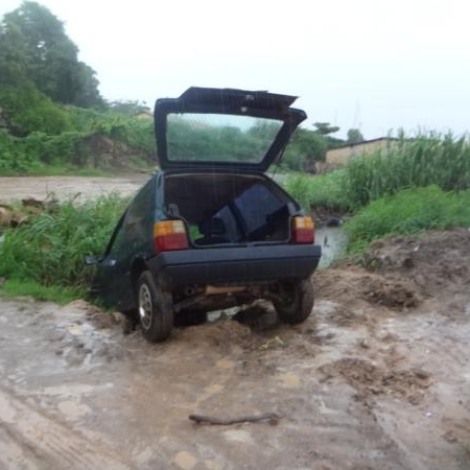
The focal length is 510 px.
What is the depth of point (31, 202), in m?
9.039
